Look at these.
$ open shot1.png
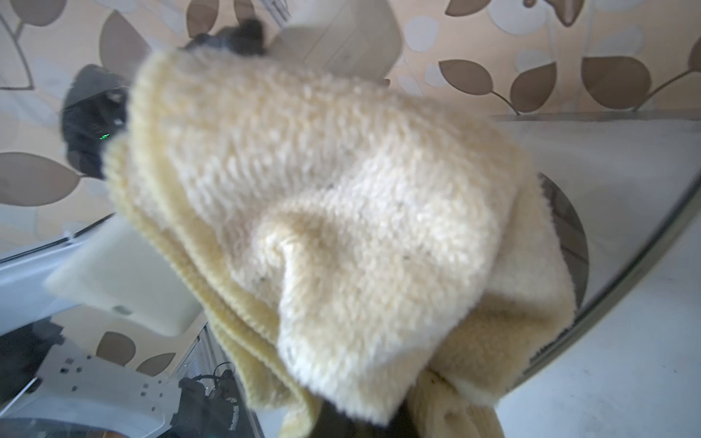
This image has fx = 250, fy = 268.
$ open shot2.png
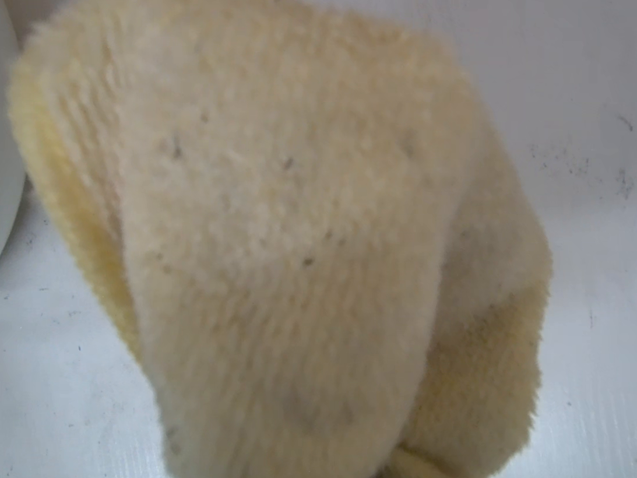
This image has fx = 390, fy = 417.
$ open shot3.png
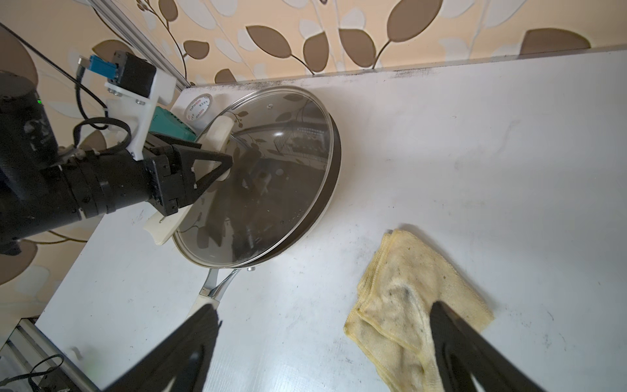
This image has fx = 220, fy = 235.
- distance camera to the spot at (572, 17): 35.5 centimetres
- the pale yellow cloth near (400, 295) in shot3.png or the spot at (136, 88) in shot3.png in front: The spot at (136, 88) in shot3.png
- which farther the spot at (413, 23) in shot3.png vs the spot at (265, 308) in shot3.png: The spot at (413, 23) in shot3.png
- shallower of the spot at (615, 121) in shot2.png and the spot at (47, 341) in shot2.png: The spot at (615, 121) in shot2.png
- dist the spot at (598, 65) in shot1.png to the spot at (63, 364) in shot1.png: 78.9 centimetres
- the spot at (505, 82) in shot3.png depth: 38.2 centimetres
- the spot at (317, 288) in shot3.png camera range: 34.1 centimetres
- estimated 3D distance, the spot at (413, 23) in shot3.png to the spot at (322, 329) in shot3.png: 53.2 centimetres
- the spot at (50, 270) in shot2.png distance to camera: 23.6 centimetres
